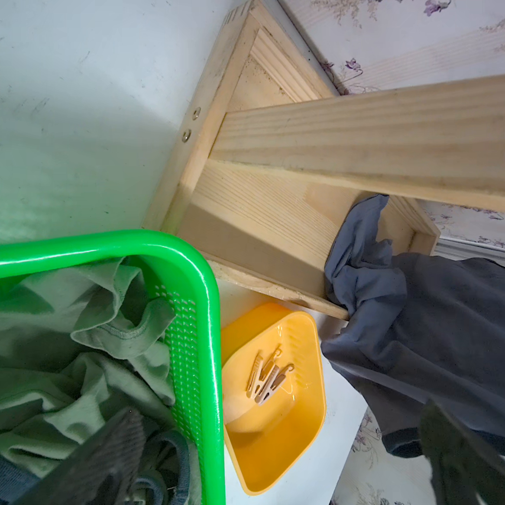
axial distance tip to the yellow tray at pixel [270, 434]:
24.2 centimeters
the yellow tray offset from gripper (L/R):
Left 2.3 centimeters
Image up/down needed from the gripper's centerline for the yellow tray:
Down
